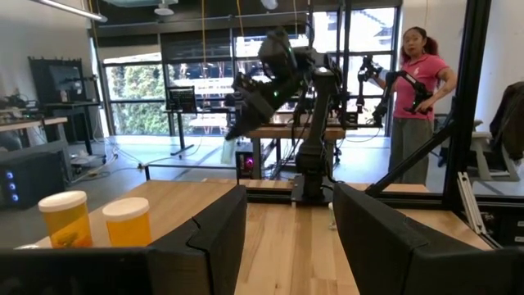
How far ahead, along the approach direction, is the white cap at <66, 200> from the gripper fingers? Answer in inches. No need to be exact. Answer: It's 7 inches.
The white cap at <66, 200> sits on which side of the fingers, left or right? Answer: The answer is left.
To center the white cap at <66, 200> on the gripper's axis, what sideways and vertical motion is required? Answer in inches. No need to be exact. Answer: Shift 10 inches to the left and 4 inches down.
